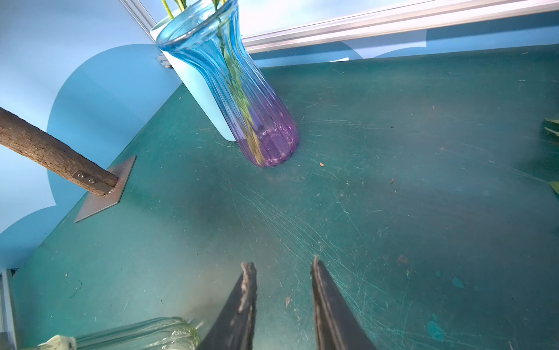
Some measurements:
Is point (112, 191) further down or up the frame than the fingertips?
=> up
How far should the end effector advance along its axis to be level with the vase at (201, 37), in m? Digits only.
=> 0.179
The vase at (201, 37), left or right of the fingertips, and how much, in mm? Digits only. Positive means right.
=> -85
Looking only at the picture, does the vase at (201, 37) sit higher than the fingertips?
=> yes
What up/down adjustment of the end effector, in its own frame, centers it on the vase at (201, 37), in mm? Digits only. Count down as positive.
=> -109
